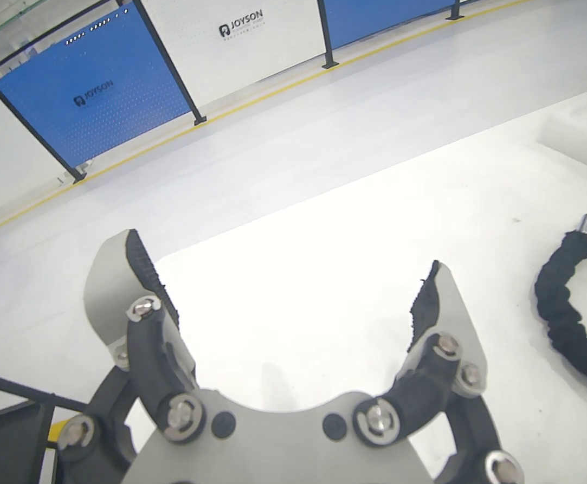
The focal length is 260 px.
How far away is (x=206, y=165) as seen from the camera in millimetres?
1924

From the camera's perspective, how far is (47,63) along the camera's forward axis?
1767 mm

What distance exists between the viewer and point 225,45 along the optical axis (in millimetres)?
2140

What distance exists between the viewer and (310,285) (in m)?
0.330

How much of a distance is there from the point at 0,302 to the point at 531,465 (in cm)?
257.3

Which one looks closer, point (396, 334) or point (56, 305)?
point (396, 334)

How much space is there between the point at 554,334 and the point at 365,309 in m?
0.167

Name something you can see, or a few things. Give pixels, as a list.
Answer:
- chain lock [566, 311]

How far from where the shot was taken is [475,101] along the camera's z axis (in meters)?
1.588

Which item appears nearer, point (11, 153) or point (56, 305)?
point (56, 305)

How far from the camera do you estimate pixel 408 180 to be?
410 millimetres

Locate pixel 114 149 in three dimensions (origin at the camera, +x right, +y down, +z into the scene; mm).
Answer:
(-1832, -953, 2511)

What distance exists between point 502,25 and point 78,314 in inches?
155.79

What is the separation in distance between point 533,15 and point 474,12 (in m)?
0.546

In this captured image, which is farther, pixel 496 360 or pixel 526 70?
pixel 526 70

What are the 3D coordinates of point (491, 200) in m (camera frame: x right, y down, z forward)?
(0.263, -0.055, 0.346)

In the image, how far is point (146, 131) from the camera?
235.9cm

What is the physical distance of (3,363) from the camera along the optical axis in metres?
1.180
